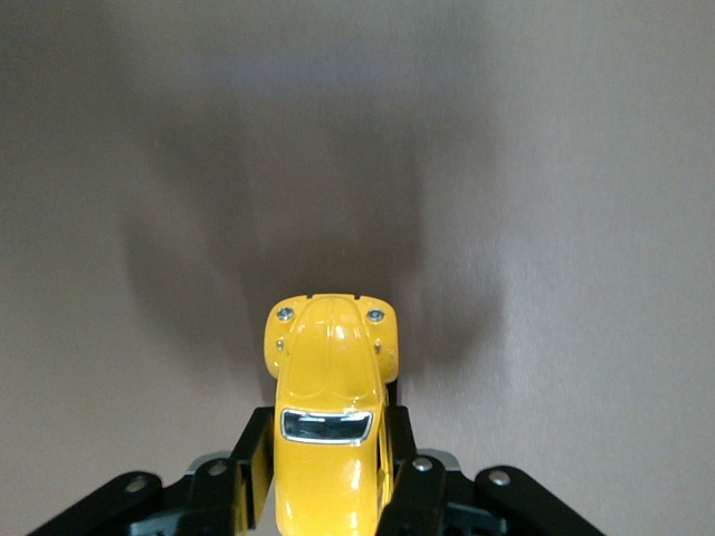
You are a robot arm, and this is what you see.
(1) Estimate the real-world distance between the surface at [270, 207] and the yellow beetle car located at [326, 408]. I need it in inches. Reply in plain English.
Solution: ~3.0 inches
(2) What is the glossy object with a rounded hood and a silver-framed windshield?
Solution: A toy car
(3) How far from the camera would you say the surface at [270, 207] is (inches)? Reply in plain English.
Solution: Roughly 6.3 inches.
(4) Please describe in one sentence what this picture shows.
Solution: A yellow toy car is positioned between the black jaws of a gripper, above a plain grey surface marked by soft shadows.
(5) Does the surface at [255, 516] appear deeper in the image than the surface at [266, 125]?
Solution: No
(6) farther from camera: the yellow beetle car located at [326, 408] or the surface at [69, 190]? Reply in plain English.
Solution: The surface at [69, 190] is more distant.
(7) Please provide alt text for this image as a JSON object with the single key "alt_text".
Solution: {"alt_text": "A yellow toy car between black gripper jaws against a plain grey surface"}
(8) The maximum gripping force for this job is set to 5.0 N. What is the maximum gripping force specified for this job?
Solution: 5.0 N
